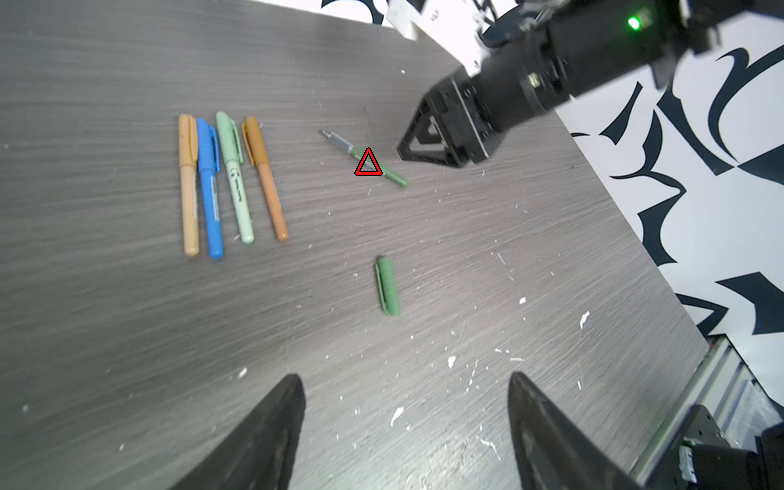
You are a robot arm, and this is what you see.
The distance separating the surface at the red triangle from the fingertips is 288 mm.
